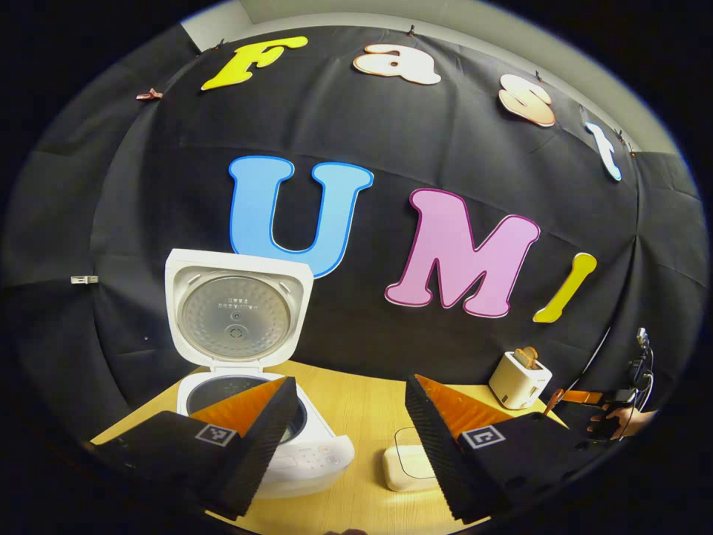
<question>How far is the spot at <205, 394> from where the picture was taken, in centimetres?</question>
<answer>30.3 centimetres</answer>
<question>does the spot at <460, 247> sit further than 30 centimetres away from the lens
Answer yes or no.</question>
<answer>yes</answer>
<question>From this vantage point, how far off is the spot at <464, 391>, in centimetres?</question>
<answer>65.6 centimetres</answer>
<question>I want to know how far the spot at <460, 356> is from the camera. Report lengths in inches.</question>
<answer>24.8 inches</answer>
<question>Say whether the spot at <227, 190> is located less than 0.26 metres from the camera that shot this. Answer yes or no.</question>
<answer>no</answer>
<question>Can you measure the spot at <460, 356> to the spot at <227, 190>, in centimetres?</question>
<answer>82.8 centimetres</answer>
